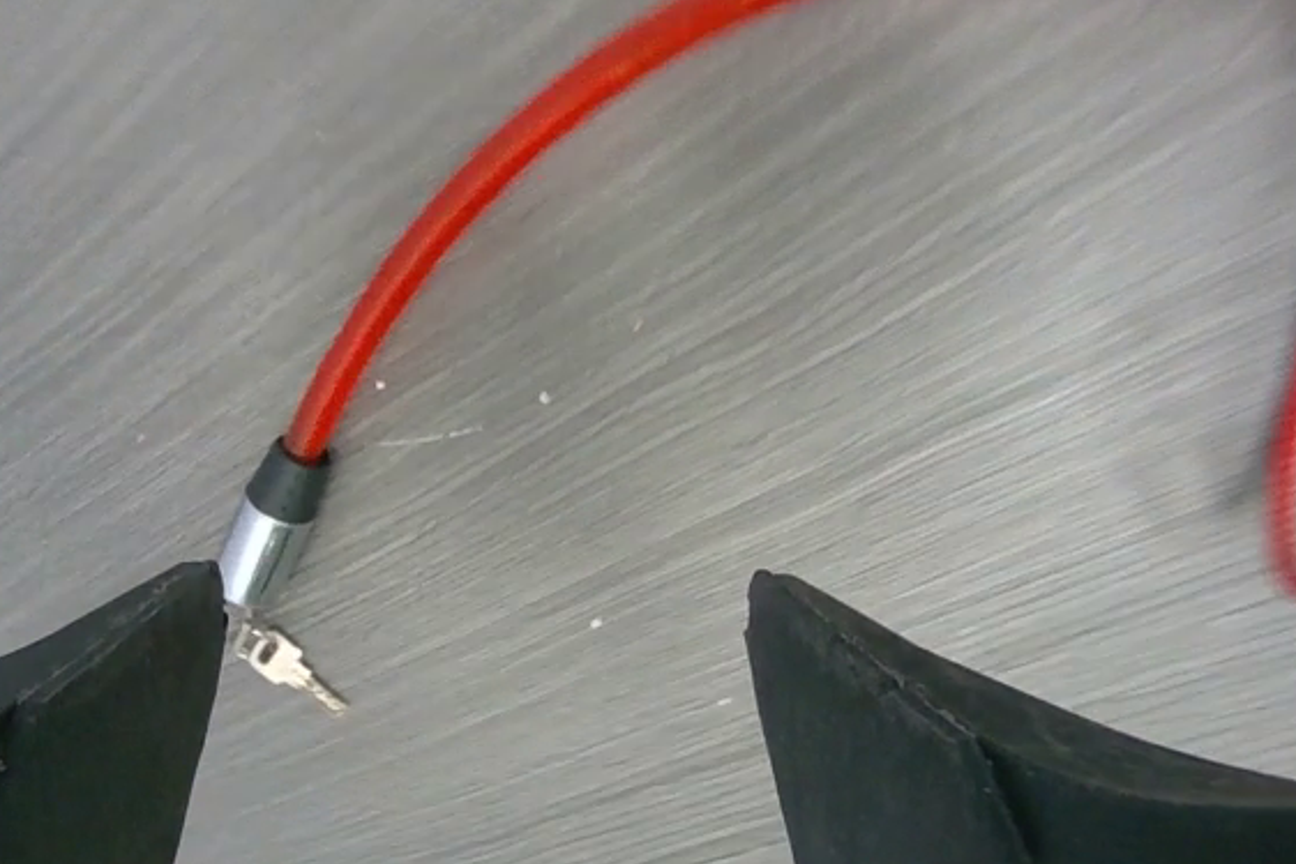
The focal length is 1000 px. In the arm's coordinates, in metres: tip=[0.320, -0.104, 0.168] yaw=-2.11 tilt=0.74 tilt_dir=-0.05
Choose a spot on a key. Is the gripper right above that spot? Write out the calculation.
Key: at (266, 648)
Going straight down, the gripper lands at: (694, 408)
Error right in the picture: about -0.155 m
Error up in the picture: about -0.103 m
Picture right, in the arm's axes = (cos(yaw), sin(yaw)) = (cos(-2.11), sin(-2.11)) = (-0.513, -0.858)
Picture up, in the arm's axes = (-sin(yaw), cos(yaw)) = (0.858, -0.513)
Move = error right * picture right + error up * picture up = -0.155 * (-0.513, -0.858) + (-0.103) * (0.858, -0.513) = (-0.009, 0.186) m
New position = tip + move = (0.320, -0.104) + (-0.009, 0.186) = (0.311, 0.082) m
Length of the move = sqrt((-0.009)^2 + 0.186^2) = 0.186 m
Lined up (within 0.02 m)? 0.186 >= 0.02, so no
